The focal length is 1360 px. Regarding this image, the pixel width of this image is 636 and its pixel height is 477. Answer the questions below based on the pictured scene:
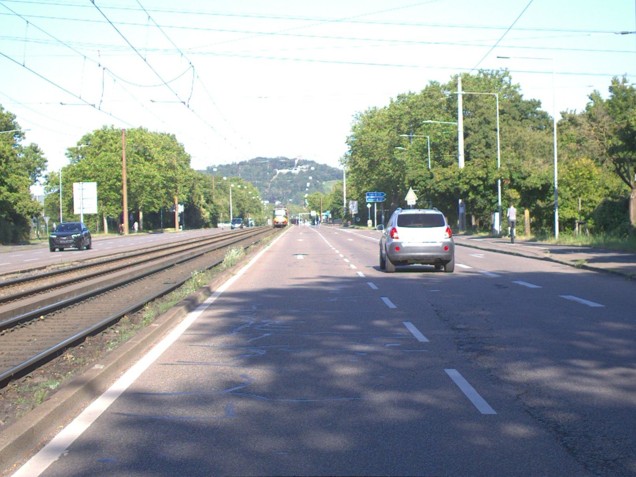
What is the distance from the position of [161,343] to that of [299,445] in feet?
22.9

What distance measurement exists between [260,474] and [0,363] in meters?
8.66

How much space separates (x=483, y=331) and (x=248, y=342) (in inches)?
133

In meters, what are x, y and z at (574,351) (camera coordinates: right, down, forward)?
(2.89, 1.27, 15.32)

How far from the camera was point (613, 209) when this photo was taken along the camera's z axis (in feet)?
219

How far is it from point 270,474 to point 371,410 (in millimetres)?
2763

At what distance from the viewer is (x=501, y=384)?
491 inches

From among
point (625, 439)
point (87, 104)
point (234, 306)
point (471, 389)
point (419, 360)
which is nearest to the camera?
point (625, 439)

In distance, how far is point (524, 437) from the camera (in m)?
9.67

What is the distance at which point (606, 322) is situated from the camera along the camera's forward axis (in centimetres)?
1919

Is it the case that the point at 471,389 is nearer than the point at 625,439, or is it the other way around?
the point at 625,439

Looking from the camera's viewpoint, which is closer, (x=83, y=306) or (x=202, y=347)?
(x=202, y=347)

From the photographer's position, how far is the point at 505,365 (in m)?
14.2

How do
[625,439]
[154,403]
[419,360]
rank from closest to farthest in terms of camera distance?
[625,439]
[154,403]
[419,360]

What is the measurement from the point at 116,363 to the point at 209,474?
20.2ft

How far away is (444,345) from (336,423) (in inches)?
238

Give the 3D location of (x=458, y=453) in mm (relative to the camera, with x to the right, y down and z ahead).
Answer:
(941, 1429, 9106)

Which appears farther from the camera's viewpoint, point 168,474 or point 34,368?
point 34,368

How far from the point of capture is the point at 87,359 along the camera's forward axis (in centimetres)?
1558

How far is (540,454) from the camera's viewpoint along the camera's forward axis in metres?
9.00

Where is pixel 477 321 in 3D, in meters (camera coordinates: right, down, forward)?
(2.32, 1.21, 19.85)

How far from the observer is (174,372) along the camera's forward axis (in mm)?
13605

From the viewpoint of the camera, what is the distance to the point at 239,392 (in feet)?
39.5
